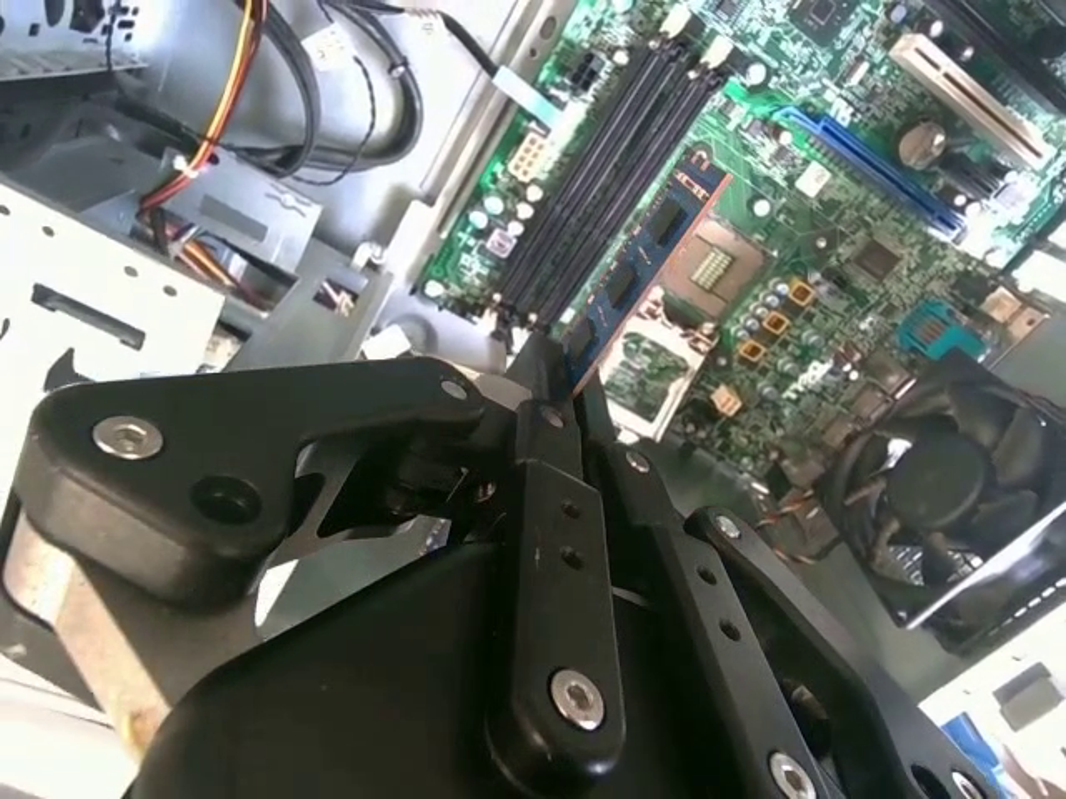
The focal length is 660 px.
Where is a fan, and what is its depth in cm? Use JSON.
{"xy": [938, 486], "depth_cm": 26.9}
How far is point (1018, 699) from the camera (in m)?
0.316
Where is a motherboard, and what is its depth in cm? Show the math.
Location: (753, 295)
Edge pixels: (553, 53), (1009, 319)
Apparent span = √((1009 − 553)² + (319 − 53)²) = 528 px
True span ≈ 24.7 cm
Distance = focal length × true span ÷ apparent span = 660 × 24.7 ÷ 528 = 30.9 cm
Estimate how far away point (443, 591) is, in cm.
7.7
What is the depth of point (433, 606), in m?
0.075
